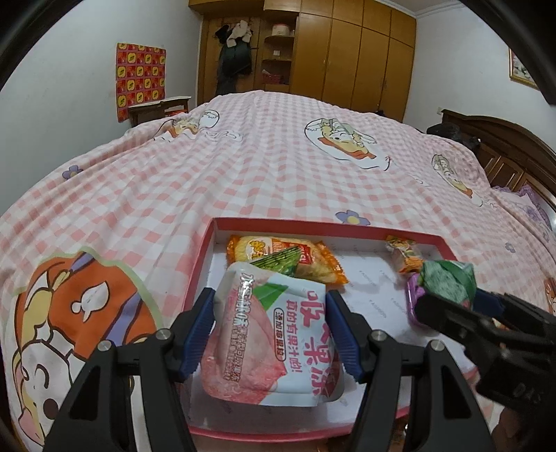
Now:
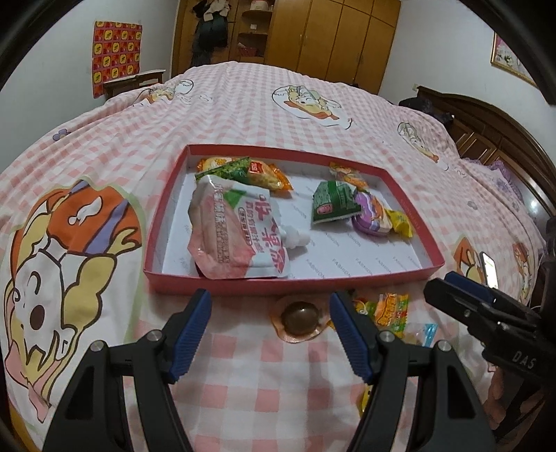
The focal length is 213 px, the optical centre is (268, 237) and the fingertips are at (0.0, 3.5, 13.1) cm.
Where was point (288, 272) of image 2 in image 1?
[339, 396]
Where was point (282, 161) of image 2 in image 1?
[332, 238]
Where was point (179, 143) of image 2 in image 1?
[203, 205]
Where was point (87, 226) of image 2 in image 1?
[93, 327]
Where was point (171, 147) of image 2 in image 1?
[194, 213]
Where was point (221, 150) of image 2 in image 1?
[256, 225]
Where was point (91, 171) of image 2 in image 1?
[96, 239]
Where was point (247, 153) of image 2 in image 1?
[290, 230]
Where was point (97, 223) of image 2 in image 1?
[105, 321]
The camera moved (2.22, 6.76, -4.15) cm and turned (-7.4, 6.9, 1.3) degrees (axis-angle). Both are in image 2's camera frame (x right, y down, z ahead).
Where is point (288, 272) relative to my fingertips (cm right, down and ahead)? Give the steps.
Match in image 1: (339, 396)
Lens distortion: too large to triangulate
Estimated depth ≈ 16.6 cm
Right of the camera = (x - centre x) × depth / focal length = (288 - 268) × 16.6 / 213 = 1.6 cm
Down from the camera = (y - centre y) × depth / focal length = (272 - 237) × 16.6 / 213 = 2.7 cm
From the fingertips = (right, down, depth) - fingertips = (1.6, 2.7, 16.6) - (0.0, 3.5, 13.1) = (1.6, -0.8, 3.5) cm
Is that point where the fingertips would close? no
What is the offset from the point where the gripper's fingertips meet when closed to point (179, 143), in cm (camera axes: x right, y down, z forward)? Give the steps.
Match in image 1: (203, 205)
Lens distortion: too large to triangulate
Estimated depth ≈ 25.8 cm
Right of the camera ≈ -12.5 cm
Down from the camera ≈ -13.2 cm
From the fingertips = (right, down, depth) - fingertips = (-12.5, -13.2, 25.8) - (0.0, 3.5, 13.1) = (-12.5, -16.7, 12.7) cm
Is that point where the fingertips would close? no
